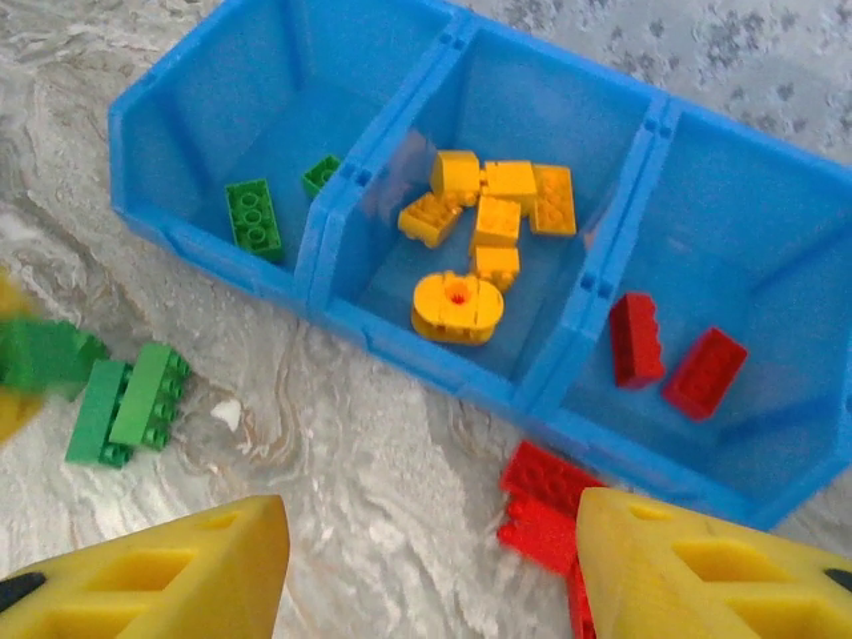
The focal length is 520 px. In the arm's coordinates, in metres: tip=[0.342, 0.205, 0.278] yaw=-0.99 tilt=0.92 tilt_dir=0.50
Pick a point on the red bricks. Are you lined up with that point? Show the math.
Red bricks: at (546, 499)
Where the gripper would land if lowered vertically: (393, 566)
Gap right in the picture ≈ 0.095 m
Gap up in the picture ≈ 0.037 m
Picture right, in the arm's axes = (cos(yaw), sin(yaw)) = (cos(-0.99), sin(-0.99)) = (0.549, -0.836)
Picture up, in the arm's axes = (-sin(yaw), cos(yaw)) = (0.836, 0.549)
Move = gap right · picture right + gap up · picture up = 0.095 · (0.549, -0.836) + 0.037 · (0.836, 0.549) = (0.083, -0.059) m
New position = tip + move = (0.342, 0.205) + (0.083, -0.059) = (0.425, 0.146) m
Length of the move = √(0.083² + (-0.059)²) = 0.102 m
Lined up (within 0.02 m)? 0.102 ≥ 0.02, so no
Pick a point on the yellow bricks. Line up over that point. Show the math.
Yellow bricks: at (486, 220)
Where the gripper would land if lowered vertically: (393, 566)
Gap right in the picture ≈ 0.064 m
Gap up in the picture ≈ 0.231 m
Picture right, in the arm's axes = (cos(yaw), sin(yaw)) = (cos(-0.99), sin(-0.99)) = (0.549, -0.836)
Picture up, in the arm's axes = (-sin(yaw), cos(yaw)) = (0.836, 0.549)
Move = gap right · picture right + gap up · picture up = 0.064 · (0.549, -0.836) + 0.231 · (0.836, 0.549) = (0.228, 0.073) m
New position = tip + move = (0.342, 0.205) + (0.228, 0.073) = (0.570, 0.278) m
Length of the move = √(0.228² + 0.073²) = 0.239 m
Lined up before the move (within 0.02 m)? 0.239 ≥ 0.02, so no
